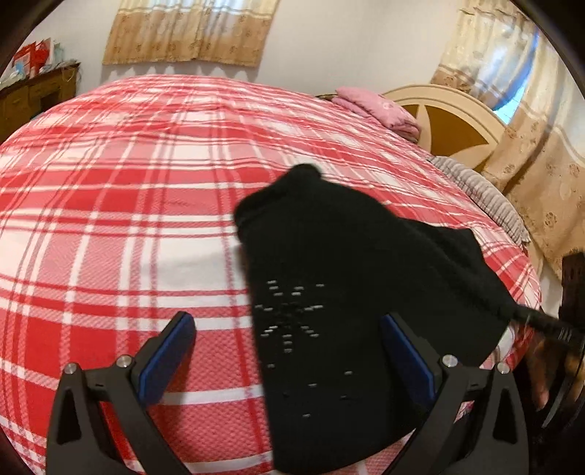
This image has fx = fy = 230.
### From where this photo was taken, how far away is the spot at x=233, y=125 in cm? No need to be exact.
33

### i need the depth for the headboard at x=450, y=121
In cm, please. No need to be exact.
95

### Can you estimate how far the spot at x=140, y=279 is from the headboard at x=450, y=121 in cm? No need to be exact.
164

### Find the distance between the spot at x=257, y=271 and the camera. In cm, please. No need to be exact.
13

### Calculate the distance from the spot at x=406, y=119 to the spot at x=346, y=269. In cm, please. No need to be exact.
138

### How far off is the spot at x=346, y=269 from whoever took this picture in cm? No need to be exact.
13

### Which is at a greater distance from the camera, the spot at x=336, y=178 or the spot at x=140, y=279?
spot at x=336, y=178

### Distance from camera to the spot at x=406, y=119: does it exceed 200cm?
no

